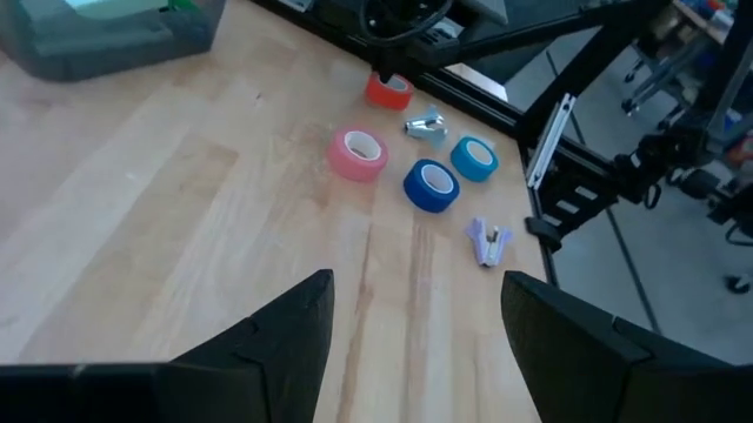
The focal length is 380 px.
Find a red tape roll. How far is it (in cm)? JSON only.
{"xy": [391, 94], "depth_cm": 50.2}
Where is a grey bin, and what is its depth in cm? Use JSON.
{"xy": [68, 46], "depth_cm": 30.4}
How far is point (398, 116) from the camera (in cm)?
51.9
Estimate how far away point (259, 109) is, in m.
0.404
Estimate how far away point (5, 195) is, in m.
0.248
